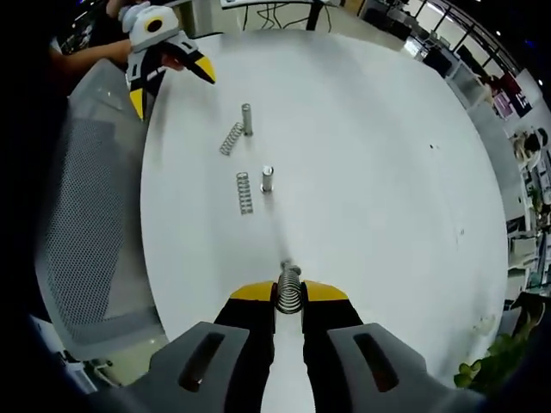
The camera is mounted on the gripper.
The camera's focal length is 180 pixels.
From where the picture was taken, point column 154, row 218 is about 0.208 metres away.
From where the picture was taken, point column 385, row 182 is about 0.259 metres away.
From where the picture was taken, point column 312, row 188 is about 0.242 metres away.
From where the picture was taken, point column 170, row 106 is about 0.259 metres away.
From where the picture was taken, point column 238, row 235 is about 0.216 metres away.
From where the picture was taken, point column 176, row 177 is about 0.227 metres away.
